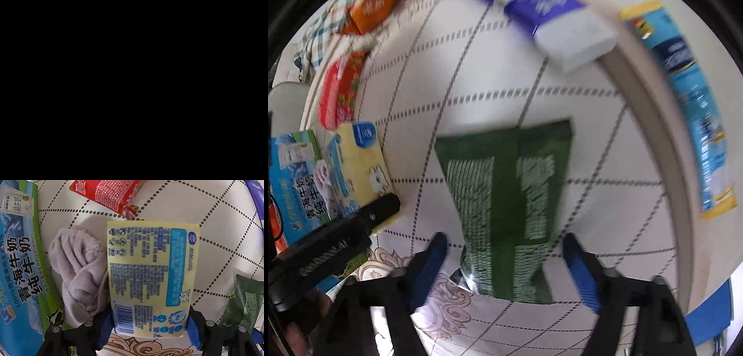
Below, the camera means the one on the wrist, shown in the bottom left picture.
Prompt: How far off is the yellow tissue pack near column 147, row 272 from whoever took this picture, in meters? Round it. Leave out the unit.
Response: 0.08

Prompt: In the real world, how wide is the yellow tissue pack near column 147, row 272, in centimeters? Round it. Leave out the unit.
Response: 6

